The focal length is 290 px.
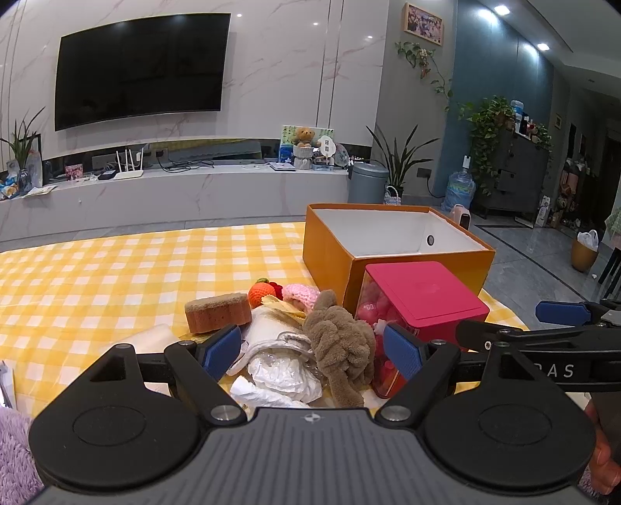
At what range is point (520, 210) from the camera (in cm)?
258.7

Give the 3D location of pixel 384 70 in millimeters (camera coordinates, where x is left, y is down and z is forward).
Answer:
(-559, -1453, 1837)

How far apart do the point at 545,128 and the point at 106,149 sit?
4.348 meters

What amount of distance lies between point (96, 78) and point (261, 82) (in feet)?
3.702

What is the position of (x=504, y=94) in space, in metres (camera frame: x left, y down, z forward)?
(-2.003, -1.726, 2.151)

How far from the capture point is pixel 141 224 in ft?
5.227

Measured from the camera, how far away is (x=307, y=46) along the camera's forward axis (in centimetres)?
159.6

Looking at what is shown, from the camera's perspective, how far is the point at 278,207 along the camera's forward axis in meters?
1.868

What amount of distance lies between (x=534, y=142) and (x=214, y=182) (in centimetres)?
317.0

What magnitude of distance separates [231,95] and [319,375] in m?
1.884

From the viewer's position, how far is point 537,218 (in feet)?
8.855

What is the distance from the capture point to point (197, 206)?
1.685 metres

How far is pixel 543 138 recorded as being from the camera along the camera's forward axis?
228.8 centimetres

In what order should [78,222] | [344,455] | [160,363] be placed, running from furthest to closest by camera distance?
[78,222], [160,363], [344,455]

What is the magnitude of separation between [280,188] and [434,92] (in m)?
1.589

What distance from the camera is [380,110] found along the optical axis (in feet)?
6.535

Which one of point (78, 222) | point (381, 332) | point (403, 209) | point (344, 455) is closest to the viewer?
point (344, 455)

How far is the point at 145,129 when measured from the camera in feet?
5.041

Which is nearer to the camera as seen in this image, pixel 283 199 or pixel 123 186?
pixel 123 186

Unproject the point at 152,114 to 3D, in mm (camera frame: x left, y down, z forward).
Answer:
(994, -906, 1435)

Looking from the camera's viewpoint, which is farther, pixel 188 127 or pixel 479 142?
pixel 479 142

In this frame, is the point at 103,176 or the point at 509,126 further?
the point at 509,126

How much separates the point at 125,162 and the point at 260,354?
188.1 centimetres
